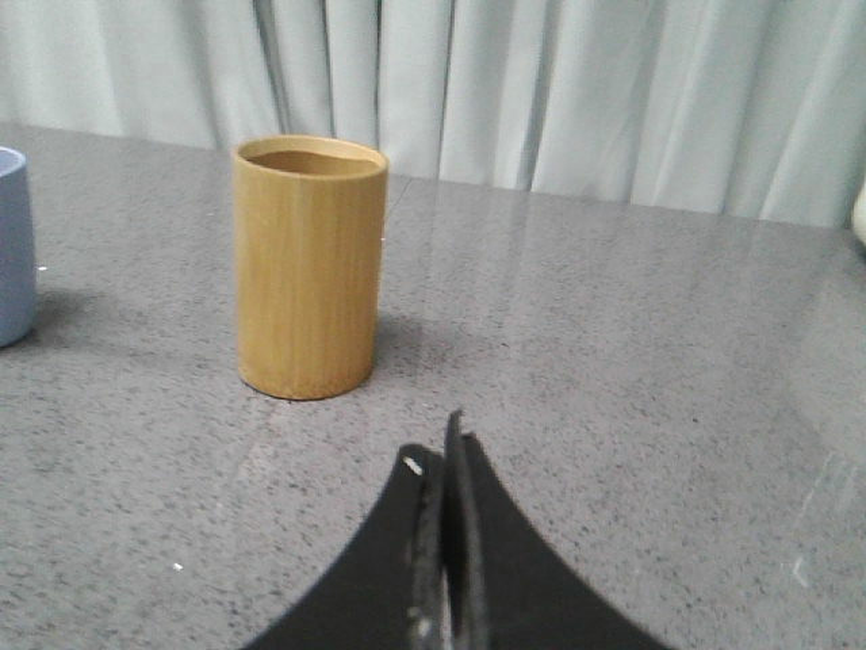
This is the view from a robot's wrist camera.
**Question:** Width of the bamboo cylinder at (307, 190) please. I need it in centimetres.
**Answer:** 7.6 centimetres

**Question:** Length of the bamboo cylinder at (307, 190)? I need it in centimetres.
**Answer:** 14.9 centimetres

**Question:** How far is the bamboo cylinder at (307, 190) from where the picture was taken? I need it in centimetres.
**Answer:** 31.9 centimetres

